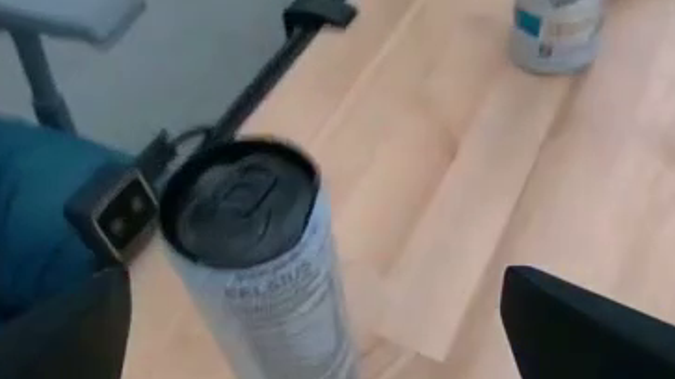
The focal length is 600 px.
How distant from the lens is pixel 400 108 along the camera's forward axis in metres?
0.432

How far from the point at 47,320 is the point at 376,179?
32.4cm

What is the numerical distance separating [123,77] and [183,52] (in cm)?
19.9

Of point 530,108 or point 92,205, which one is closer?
point 92,205

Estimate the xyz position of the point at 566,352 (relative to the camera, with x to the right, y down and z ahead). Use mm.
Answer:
(33, 24, 93)

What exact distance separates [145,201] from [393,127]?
17.5cm

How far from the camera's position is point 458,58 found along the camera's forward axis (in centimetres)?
46.0

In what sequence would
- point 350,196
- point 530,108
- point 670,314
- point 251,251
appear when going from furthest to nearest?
point 530,108
point 350,196
point 670,314
point 251,251

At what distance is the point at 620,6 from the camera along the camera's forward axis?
0.479m

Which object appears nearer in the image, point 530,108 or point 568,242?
point 568,242

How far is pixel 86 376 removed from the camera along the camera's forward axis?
0.268 ft

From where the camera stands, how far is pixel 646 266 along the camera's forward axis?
0.338 m

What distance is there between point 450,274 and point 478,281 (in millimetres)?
15

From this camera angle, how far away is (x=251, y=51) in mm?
1793

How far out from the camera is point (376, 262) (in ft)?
1.161

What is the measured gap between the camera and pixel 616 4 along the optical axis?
1.573 feet

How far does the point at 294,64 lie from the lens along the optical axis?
476 mm

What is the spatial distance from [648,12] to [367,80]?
0.705ft

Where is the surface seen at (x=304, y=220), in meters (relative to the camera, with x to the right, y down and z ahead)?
(-0.011, 0.010, 0.188)

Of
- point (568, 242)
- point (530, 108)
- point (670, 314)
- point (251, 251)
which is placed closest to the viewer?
point (251, 251)

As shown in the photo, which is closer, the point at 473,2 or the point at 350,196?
the point at 350,196

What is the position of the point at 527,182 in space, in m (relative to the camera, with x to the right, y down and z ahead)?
(0.114, -0.004, 0.381)

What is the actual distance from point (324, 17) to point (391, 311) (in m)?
0.271
